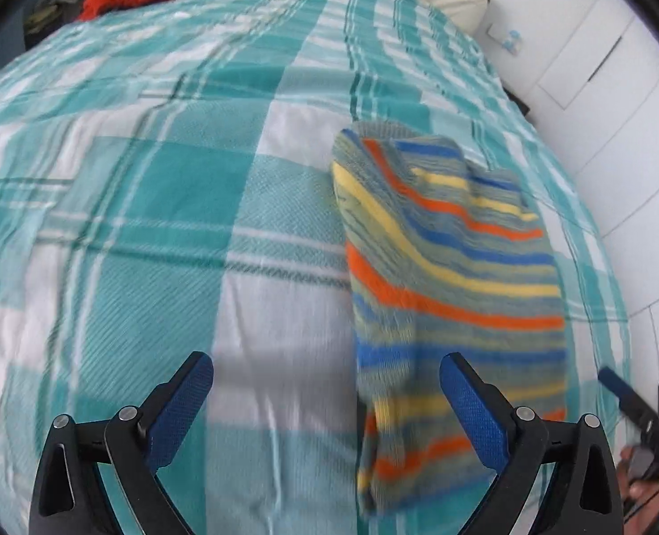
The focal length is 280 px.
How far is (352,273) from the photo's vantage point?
0.14 m

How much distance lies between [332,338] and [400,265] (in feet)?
0.18

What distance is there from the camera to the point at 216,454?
96 millimetres

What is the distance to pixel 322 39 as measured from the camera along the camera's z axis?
0.37m

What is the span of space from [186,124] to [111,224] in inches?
3.85

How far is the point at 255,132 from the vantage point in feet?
0.61

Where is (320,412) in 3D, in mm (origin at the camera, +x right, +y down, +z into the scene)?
(-4, 69, 119)

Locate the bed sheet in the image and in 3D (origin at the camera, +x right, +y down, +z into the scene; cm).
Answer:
(149, 247), at (-9.7, -1.2, 12.7)

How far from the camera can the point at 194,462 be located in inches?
3.55

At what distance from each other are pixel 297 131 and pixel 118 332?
185mm

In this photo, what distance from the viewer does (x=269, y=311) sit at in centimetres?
13.3

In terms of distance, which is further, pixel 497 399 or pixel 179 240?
pixel 179 240

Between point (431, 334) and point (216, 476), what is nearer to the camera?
point (216, 476)

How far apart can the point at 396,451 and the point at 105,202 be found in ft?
0.72

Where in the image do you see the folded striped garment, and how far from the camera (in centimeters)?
[453,274], 17.6 centimeters

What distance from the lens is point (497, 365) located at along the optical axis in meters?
0.15

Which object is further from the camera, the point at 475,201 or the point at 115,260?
the point at 475,201

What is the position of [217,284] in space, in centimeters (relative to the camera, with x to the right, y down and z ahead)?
(-5.6, 0.8, 13.1)

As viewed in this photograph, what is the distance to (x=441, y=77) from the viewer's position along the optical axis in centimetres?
46.4
